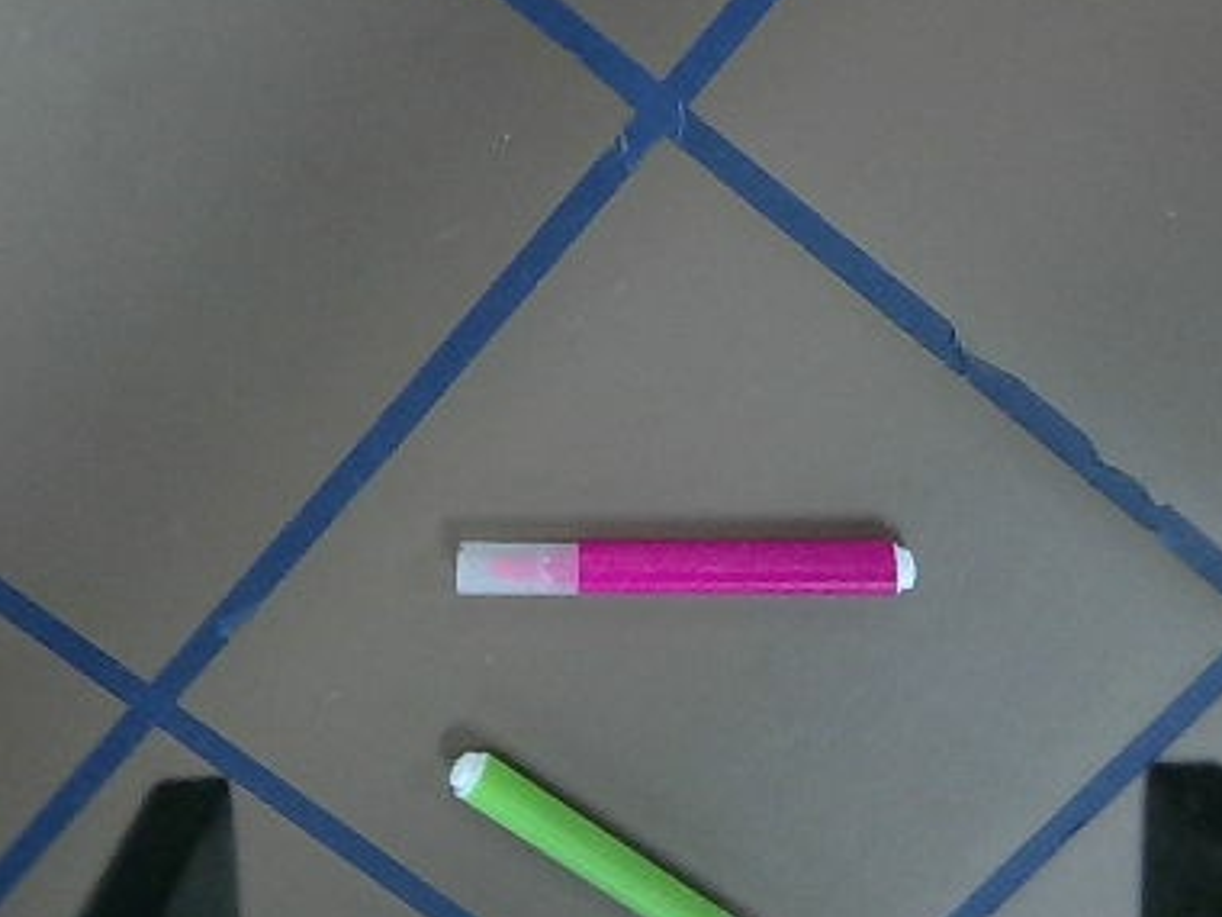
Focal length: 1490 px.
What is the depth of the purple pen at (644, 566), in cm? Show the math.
Real size ≈ 13.2 cm
Opposite edges: (458, 566), (914, 566)
Size in pixels = 914 - 458 = 456 px
Distance = focal length × real size / size in pixels = 1490 × 13.2 / 456 = 43.1 cm
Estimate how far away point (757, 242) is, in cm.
41.5
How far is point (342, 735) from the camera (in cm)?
45.3
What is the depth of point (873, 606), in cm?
43.9
